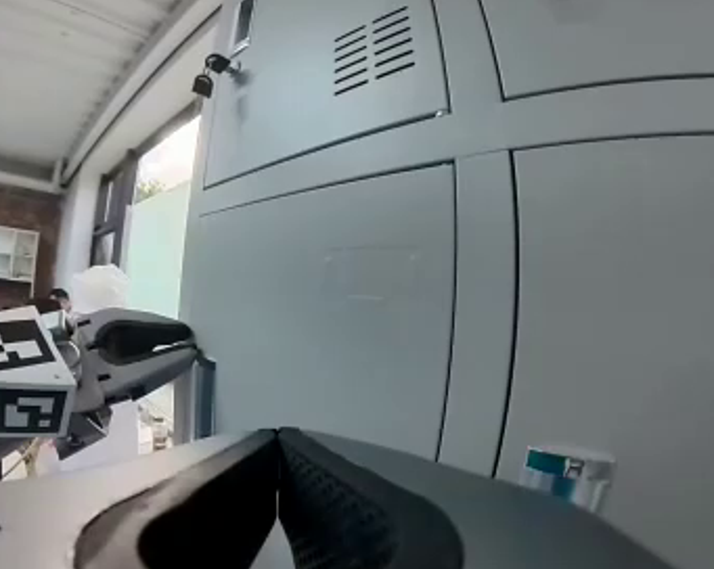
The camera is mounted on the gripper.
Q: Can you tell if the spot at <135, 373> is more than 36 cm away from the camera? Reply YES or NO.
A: NO
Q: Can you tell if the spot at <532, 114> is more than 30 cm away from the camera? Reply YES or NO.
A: NO
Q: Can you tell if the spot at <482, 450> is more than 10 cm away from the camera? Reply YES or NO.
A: YES
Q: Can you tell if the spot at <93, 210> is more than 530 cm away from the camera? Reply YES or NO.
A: NO
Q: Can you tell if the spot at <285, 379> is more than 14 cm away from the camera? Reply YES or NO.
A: YES
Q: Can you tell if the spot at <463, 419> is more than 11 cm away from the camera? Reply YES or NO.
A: YES
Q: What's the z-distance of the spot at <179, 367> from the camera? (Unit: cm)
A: approximately 25.9 cm
